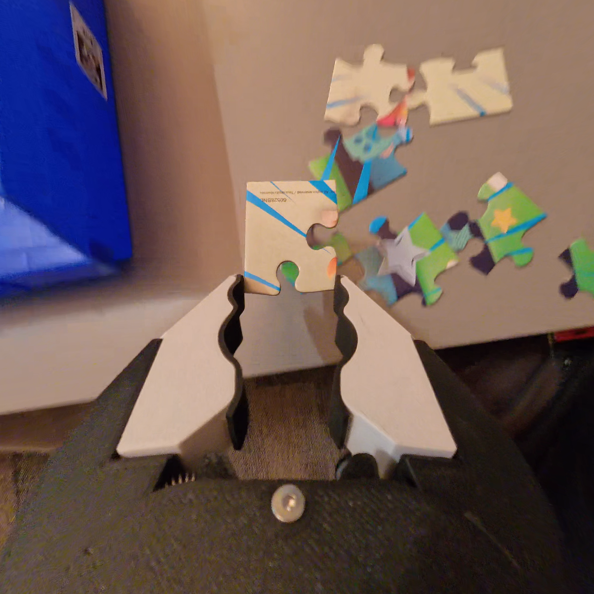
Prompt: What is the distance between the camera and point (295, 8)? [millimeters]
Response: approximately 226 mm

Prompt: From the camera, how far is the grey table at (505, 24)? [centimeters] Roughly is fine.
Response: approximately 22 cm

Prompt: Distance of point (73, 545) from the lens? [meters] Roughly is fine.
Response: approximately 0.05 m

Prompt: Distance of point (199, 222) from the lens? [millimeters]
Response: approximately 211 mm

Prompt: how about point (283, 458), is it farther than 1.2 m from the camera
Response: no

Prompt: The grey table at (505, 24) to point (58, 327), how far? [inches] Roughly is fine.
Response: approximately 15 in

